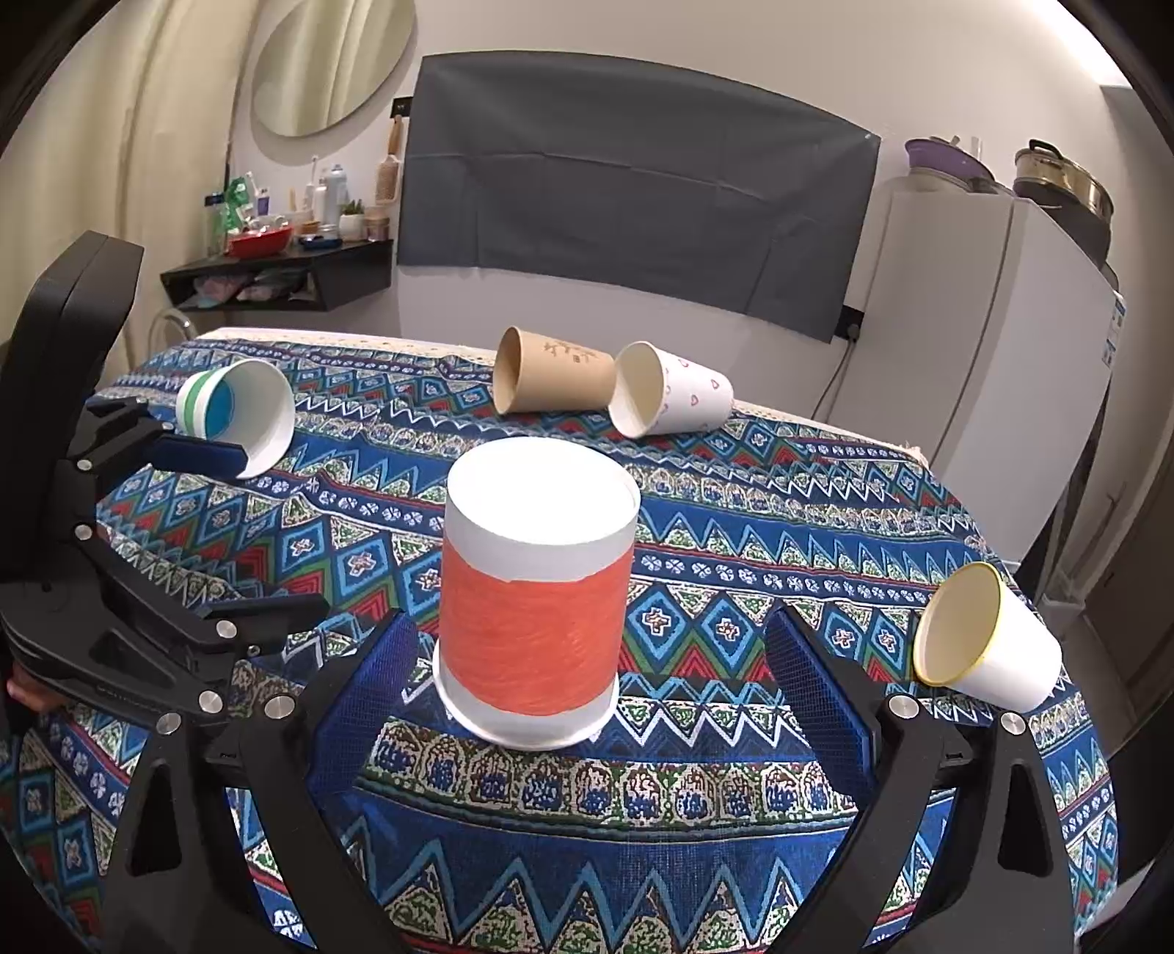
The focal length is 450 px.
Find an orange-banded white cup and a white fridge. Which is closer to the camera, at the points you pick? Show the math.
Orange-banded white cup: pixel (540, 514), depth ≈ 11.2 cm
White fridge: pixel (935, 346), depth ≈ 65.7 cm
Compare the depths: 11.2 < 65.7
Closer to the camera: orange-banded white cup
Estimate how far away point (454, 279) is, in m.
1.015
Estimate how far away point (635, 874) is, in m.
0.106
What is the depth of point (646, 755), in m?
0.147
